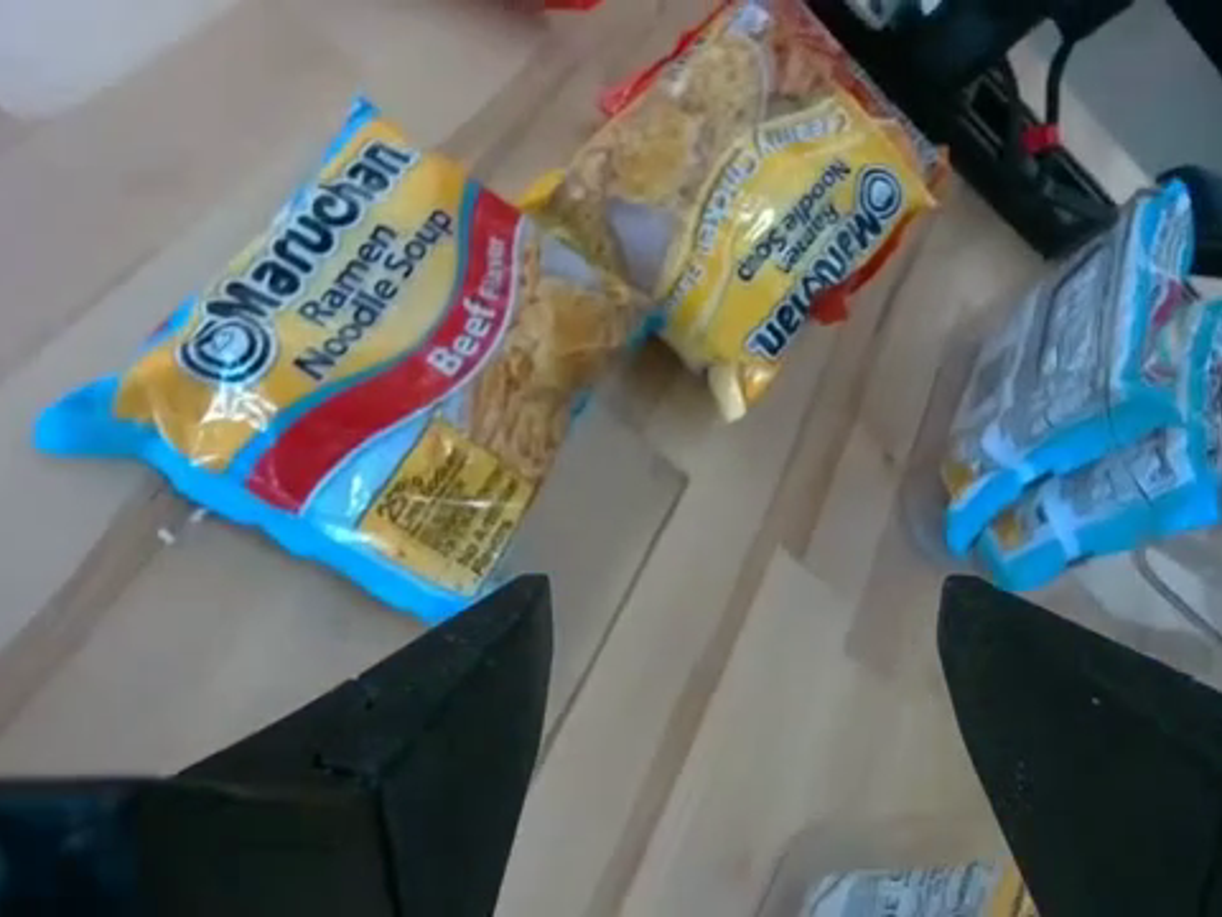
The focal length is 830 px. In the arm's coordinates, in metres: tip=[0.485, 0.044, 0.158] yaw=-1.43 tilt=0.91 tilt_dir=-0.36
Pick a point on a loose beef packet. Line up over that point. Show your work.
Loose beef packet: at (324, 345)
Spot straight below the gripper: (419, 729)
Error right in the image ≈ -0.047 m
Error up in the image ≈ 0.091 m
Image right, in the arm's axes = (cos(yaw), sin(yaw)) = (cos(-1.43), sin(-1.43)) = (0.140, -0.990)
Image up, in the arm's axes = (-sin(yaw), cos(yaw)) = (0.990, 0.140)
Move = error right × image right + error up × image up = -0.047 × (0.140, -0.990) + 0.091 × (0.990, 0.140) = (0.084, 0.059) m
Target = tip + move = (0.485, 0.044) + (0.084, 0.059) = (0.569, 0.103) m
Length of the move = √(0.084² + 0.059²) = 0.103 m
Already lined up (within 0.02 m)? 0.103 ≥ 0.02, so no
